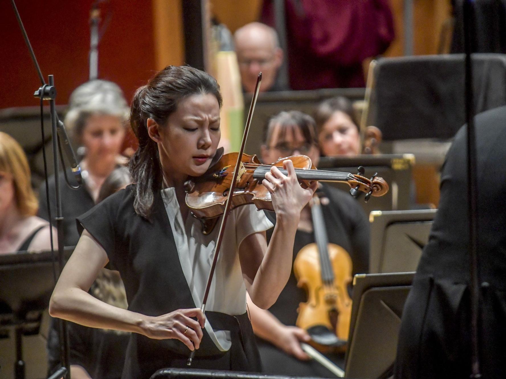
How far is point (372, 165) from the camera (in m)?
9.824
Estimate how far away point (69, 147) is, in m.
8.866
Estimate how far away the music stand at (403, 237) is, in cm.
913.2
